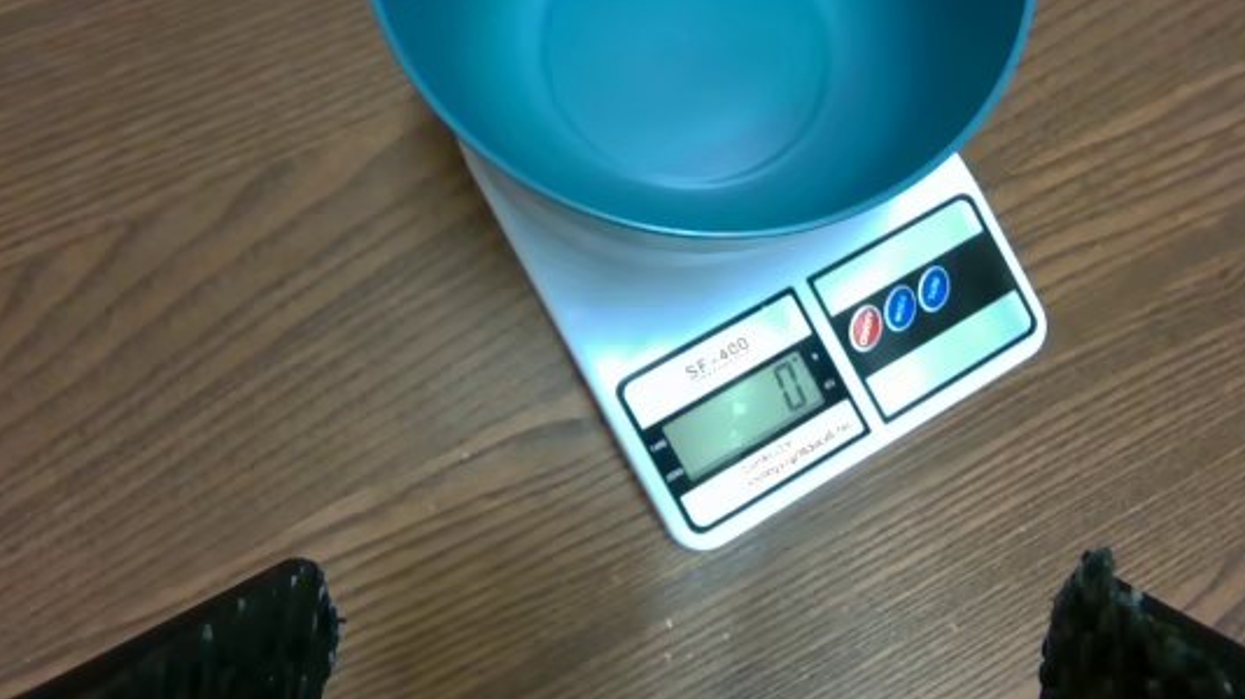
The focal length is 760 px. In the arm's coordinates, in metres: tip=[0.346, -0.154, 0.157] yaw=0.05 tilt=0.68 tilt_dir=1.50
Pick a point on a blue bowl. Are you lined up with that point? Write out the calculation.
Blue bowl: pixel (714, 75)
Where the gripper would land, going straight down: (651, 540)
Gap right in the image ~ 0.014 m
Gap up in the image ~ 0.145 m
Image right, in the arm's axes = (cos(yaw), sin(yaw)) = (cos(0.05), sin(0.05)) = (0.999, 0.050)
Image up, in the arm's axes = (-sin(yaw), cos(yaw)) = (-0.050, 0.999)
Move = gap right * image right + gap up * image up = 0.014 * (0.999, 0.050) + 0.145 * (-0.050, 0.999) = (0.007, 0.146) m
Goal = tip + move = (0.346, -0.154) + (0.007, 0.146) = (0.353, -0.008) m
Distance to move = sqrt(0.007**2 + 0.146**2) = 0.146 m
Lined up (within 0.02 m)? 0.146 >= 0.02, so no
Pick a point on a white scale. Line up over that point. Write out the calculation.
White scale: pixel (772, 350)
Where the gripper would land, going straight down: (651, 540)
Gap right in the image ~ 0.037 m
Gap up in the image ~ 0.061 m
Image right, in the arm's axes = (cos(yaw), sin(yaw)) = (cos(0.05), sin(0.05)) = (0.999, 0.050)
Image up, in the arm's axes = (-sin(yaw), cos(yaw)) = (-0.050, 0.999)
Move = gap right * image right + gap up * image up = 0.037 * (0.999, 0.050) + 0.061 * (-0.050, 0.999) = (0.034, 0.063) m
Goal = tip + move = (0.346, -0.154) + (0.034, 0.063) = (0.380, -0.091) m
Distance to move = sqrt(0.034**2 + 0.063**2) = 0.072 m
Lined up before the move (within 0.02 m)? 0.072 >= 0.02, so no
